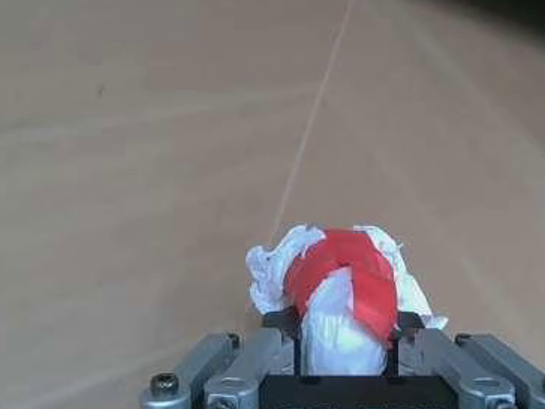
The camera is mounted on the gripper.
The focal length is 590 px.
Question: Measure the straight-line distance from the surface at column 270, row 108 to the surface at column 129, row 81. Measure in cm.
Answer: 8.7 centimetres

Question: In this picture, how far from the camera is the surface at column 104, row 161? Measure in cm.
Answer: 30.8 centimetres

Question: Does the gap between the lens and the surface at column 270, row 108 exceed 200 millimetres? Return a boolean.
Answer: true

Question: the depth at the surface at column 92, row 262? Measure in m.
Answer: 0.271 metres

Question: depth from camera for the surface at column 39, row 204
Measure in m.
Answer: 0.282 metres

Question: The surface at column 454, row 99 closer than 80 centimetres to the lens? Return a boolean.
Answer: true

